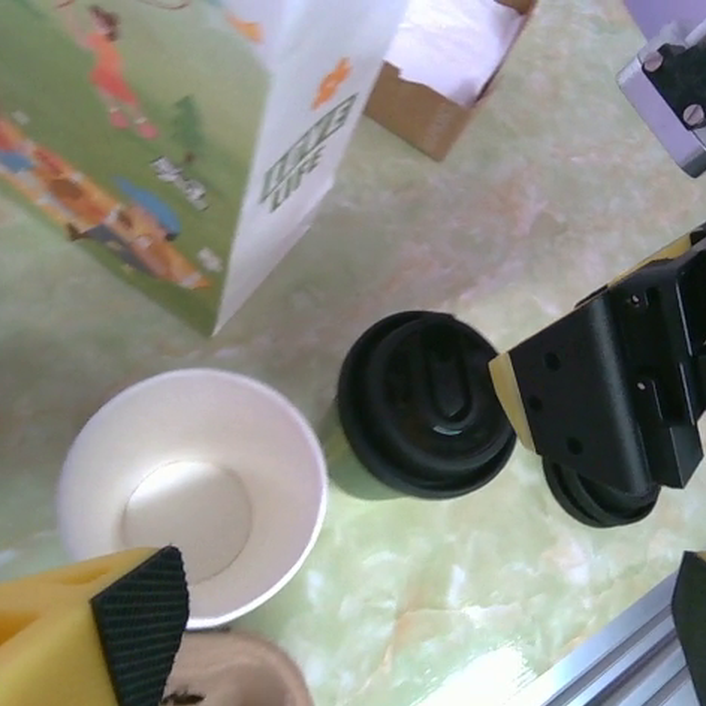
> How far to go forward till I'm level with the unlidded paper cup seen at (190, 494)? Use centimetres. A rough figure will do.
Estimated 16 cm.
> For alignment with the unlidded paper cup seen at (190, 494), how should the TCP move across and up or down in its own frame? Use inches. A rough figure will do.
The gripper should go 5 in to the left and 5 in down.
